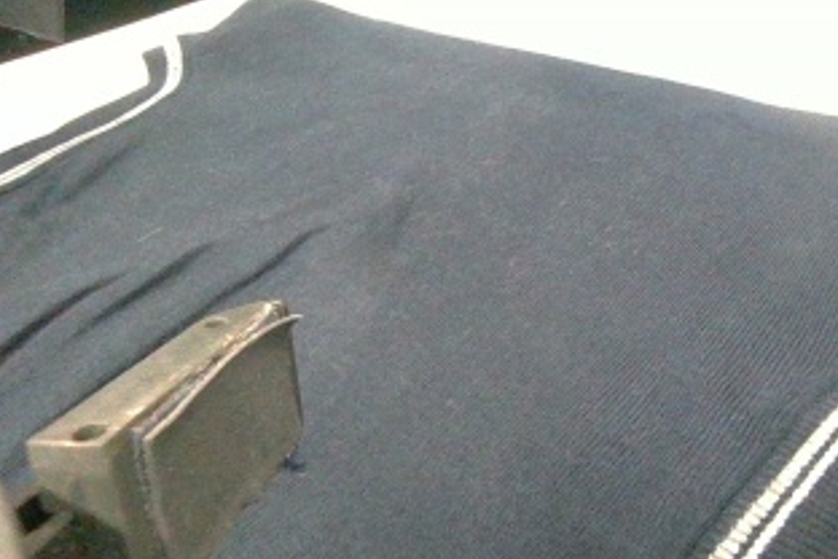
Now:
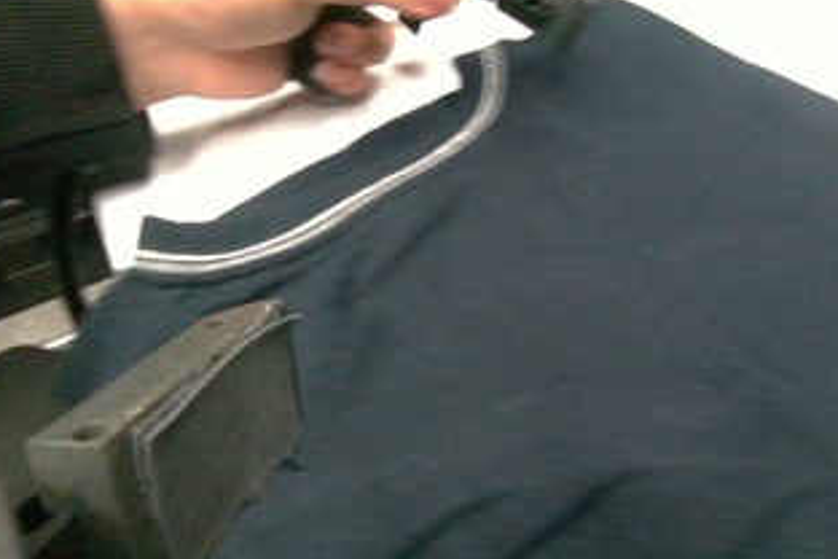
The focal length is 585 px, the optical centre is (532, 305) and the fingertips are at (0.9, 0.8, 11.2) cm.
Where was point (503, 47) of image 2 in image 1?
[179, 40]
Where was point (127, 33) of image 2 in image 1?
out of view
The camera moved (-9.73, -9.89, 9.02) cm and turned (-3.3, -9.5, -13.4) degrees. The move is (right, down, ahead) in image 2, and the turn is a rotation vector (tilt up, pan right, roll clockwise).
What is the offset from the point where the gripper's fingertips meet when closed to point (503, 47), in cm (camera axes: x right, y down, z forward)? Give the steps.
Match in image 1: (179, 40)
Lens distortion: small
With the camera's turn undone = (179, 40) rotated by (3.3, 9.5, 13.4) degrees = (360, -42)
Shift in x = 360 - 503 = -143 px
Pixels from centre = 360 - 532 = -172 px
Depth = (focal length * move right - pixels from centre * move ahead) / shift = (585 * (-9.73) - (-172) * 9.02) / (-143) = (-5692.05 - (-1551.44)) / (-143) = -4140.61 / (-143) = 29.0 cm
Right of the camera = (x - centre x) * depth / focal length = (503 - 532) * 29.0 / 585 = -1.4 cm
Down from the camera = (y - centre y) * depth / focal length = (47 - 305) * 29.0 / 585 = -12.8 cm
From the fingertips = (right, down, depth) - fingertips = (-1.4, -12.8, 29.0) - (0.9, 0.8, 11.2) = (-2.3, -13.6, 17.8) cm
Between the fingers? no
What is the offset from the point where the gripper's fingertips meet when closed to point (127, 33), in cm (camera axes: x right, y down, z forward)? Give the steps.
Match in image 1: out of view, so can't triangulate
Depth by eye ≈ 21.9 cm
Right of the camera ≈ -15.3 cm
Down from the camera ≈ -10.3 cm
From the fingertips = (right, down, depth) - fingertips = (-15.3, -10.3, 21.9) - (0.9, 0.8, 11.2) = (-16.2, -11.1, 10.7) cm
Between the fingers? no
